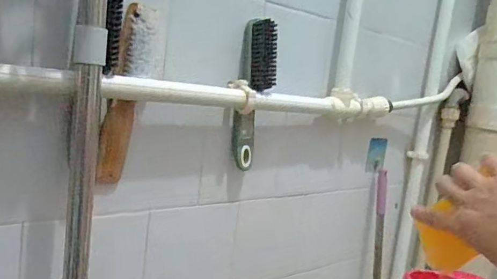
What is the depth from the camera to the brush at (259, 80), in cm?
62.0
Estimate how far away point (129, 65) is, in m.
0.486
